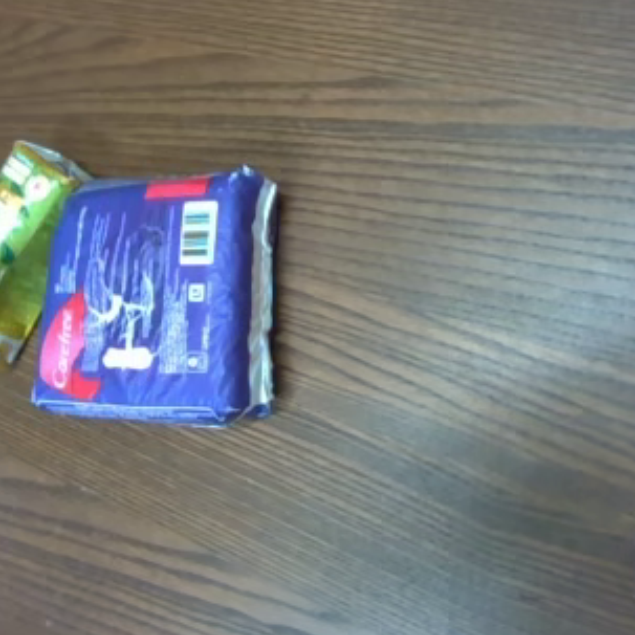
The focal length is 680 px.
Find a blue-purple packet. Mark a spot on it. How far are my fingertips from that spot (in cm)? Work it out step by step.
Where the fingertips would meet: pixel (306, 515), depth ≈ 9.5 cm
Blue-purple packet: pixel (158, 296), depth ≈ 34.2 cm
Forward = object depth − fingertip depth = 34.2 − 9.5 = 24.7 cm
Right of the fingertips ≈ -7.5 cm
Down from the fingertips ≈ -1.9 cm
Straight-line distance = √(forward² + right² + down²) = √(24.7² + (-7.5)² + (-1.9)²) = 25.9 cm
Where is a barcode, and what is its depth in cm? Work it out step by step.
Location: (200, 212)
Opposite edges: (199, 202), (199, 265)
Apparent size = 265 − 202 = 63 px
Real size ≈ 3.2 cm
Distance = focal length × real size / apparent size = 680 × 3.2 / 63 = 34.5 cm
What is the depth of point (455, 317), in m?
0.349
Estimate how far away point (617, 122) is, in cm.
33.5
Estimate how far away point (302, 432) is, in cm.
36.9
